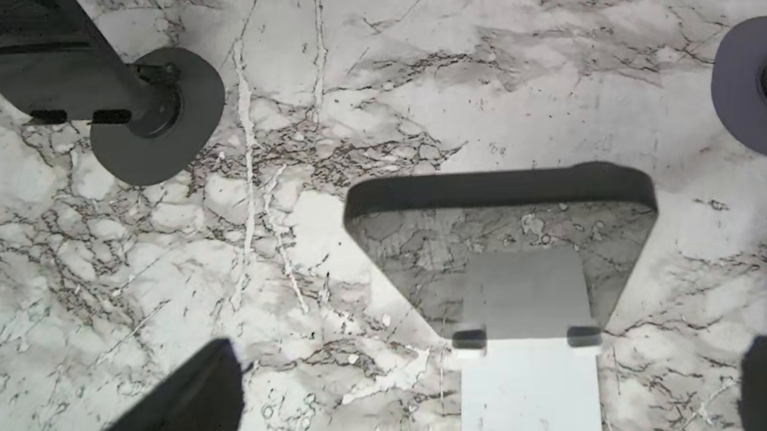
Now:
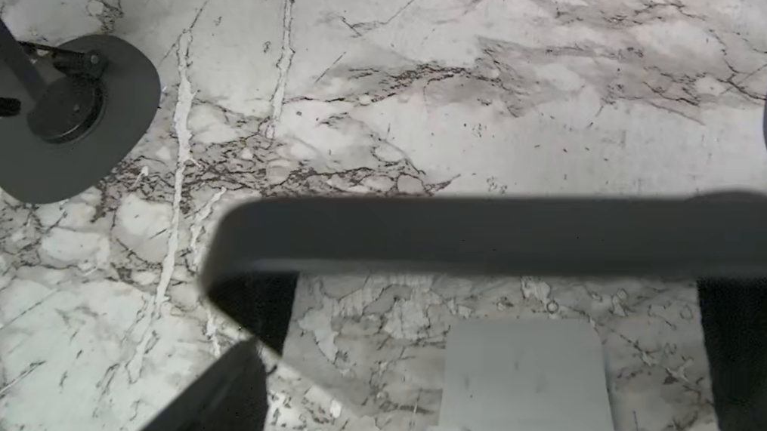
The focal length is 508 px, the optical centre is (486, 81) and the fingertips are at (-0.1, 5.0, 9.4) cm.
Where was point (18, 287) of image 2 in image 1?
[140, 248]
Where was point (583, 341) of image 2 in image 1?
[569, 261]
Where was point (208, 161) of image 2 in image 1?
[270, 144]
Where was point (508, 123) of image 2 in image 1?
[504, 97]
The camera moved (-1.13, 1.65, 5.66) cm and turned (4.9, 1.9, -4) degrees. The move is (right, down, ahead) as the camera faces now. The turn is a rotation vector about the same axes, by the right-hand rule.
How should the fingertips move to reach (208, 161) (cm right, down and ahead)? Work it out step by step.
Match in image 1: (270, 144)
Lens distortion: small
Corrected for the turn = (270, 144) rotated by (-4.9, -1.9, 4) degrees = (241, 174)
Shift in x = 241 - 208 = 33 px
Pixels from centre = 241 - 486 = -245 px
Depth = (focal length × move right - pixels from centre × move ahead) / shift = (508 × (-1.13) - (-245) × 5.66) / 33 = (-574.04 - (-1386.7)) / 33 = 812.66 / 33 = 24.6 cm
Right of the camera ≈ -13.4 cm
Down from the camera ≈ 3.7 cm
Offset = (right, down, depth) - fingertips = (-13.4, 3.7, 24.6) - (-0.1, 5.0, 9.4) = (-13.3, -1.3, 15.2) cm
Between the fingers? no
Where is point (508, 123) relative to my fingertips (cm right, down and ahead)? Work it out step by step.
Match in image 1: (504, 97)
Lens distortion: small
Corrected for the turn = (504, 97) rotated by (-4.9, -1.9, 4) degrees = (485, 141)
Shift in x = 485 - 508 = -23 px
Pixels from centre = 485 - 486 = -1 px
Depth = (focal length × move right - pixels from centre × move ahead) / shift = (508 × (-1.13) - (-1) × 5.66) / (-23) = (-574.04 - (-5.66)) / (-23) = -568.38 / (-23) = 24.7 cm
Right of the camera = (x - centre x) × depth / focal length = (508 - 486) × 24.7 / 508 = 1.1 cm
Down from the camera = (y - centre y) × depth / focal length = (123 - 81) × 24.7 / 508 = 2.0 cm
Offset = (right, down, depth) - fingertips = (1.1, 2.0, 24.7) - (-0.1, 5.0, 9.4) = (1.2, -3.0, 15.3) cm
Between the fingers? no
